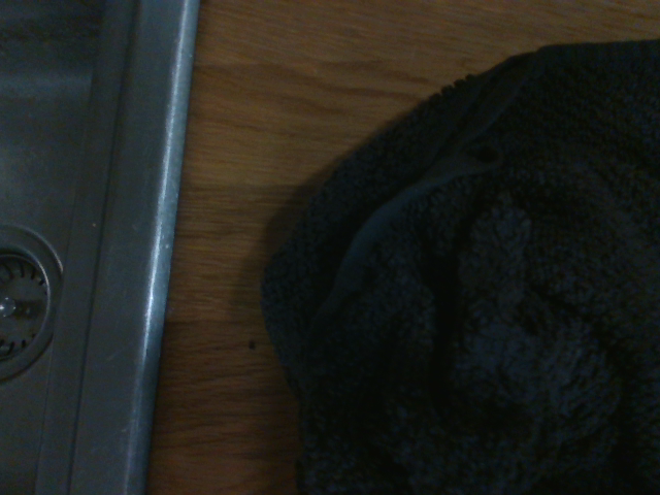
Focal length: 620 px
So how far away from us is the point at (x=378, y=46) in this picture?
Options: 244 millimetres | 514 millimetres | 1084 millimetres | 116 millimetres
244 millimetres
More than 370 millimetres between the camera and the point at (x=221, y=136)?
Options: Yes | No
No
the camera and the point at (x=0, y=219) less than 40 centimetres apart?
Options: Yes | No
Yes
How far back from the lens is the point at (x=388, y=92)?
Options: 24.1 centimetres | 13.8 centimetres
24.1 centimetres
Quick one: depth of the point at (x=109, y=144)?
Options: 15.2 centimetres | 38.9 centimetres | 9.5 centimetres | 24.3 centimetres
24.3 centimetres
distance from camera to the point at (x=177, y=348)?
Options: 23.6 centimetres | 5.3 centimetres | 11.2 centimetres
23.6 centimetres
